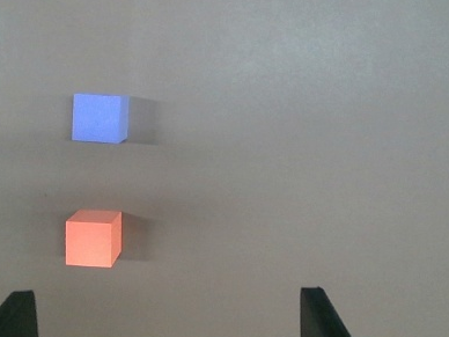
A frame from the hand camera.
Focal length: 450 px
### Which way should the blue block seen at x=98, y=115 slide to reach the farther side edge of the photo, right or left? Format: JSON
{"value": "right"}

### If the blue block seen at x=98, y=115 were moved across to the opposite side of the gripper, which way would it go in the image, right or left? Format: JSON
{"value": "right"}

